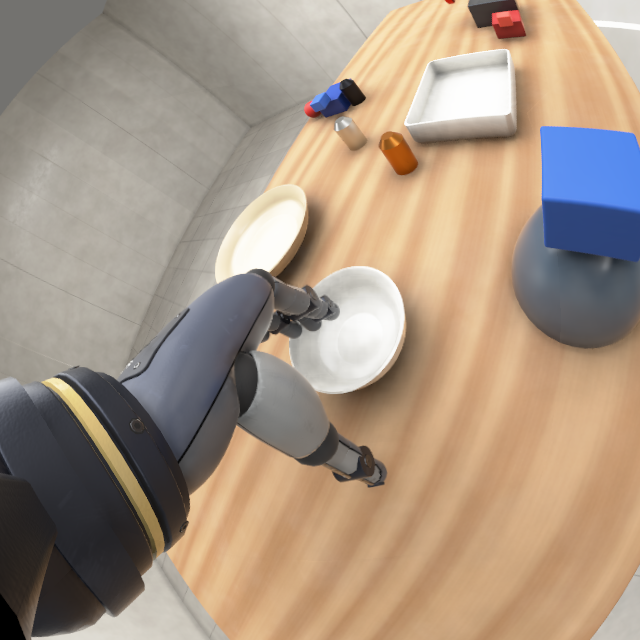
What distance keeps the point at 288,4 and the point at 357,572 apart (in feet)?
10.383

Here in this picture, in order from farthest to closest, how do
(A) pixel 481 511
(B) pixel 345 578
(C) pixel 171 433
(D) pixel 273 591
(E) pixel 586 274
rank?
(D) pixel 273 591 > (B) pixel 345 578 > (A) pixel 481 511 > (E) pixel 586 274 > (C) pixel 171 433

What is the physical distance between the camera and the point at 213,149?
322.6cm

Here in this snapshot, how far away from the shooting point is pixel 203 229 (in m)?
2.857

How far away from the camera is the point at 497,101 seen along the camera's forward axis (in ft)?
0.796

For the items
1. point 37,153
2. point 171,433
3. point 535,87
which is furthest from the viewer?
point 37,153

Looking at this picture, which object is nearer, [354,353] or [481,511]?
[481,511]

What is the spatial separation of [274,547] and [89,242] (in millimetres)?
3386

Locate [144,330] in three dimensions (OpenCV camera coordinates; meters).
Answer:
(-1.881, 0.113, 2.914)

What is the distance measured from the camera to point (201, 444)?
72 millimetres

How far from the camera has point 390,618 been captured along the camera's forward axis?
0.139m

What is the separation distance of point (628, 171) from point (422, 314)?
0.173 meters

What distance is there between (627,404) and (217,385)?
0.217 metres

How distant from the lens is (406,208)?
10.74 inches

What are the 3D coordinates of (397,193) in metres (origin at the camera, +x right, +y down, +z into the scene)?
(0.079, -0.129, 0.287)

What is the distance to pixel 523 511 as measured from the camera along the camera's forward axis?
129 millimetres

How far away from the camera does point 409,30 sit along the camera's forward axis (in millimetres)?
452

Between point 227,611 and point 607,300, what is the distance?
42.1 centimetres

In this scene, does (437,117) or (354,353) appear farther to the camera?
(437,117)

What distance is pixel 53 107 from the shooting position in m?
1.721

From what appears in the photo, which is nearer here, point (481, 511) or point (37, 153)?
point (481, 511)

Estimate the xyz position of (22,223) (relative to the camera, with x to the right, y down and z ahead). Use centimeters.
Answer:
(-289.9, -94.0, 186.8)

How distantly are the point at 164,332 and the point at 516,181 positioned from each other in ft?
0.915
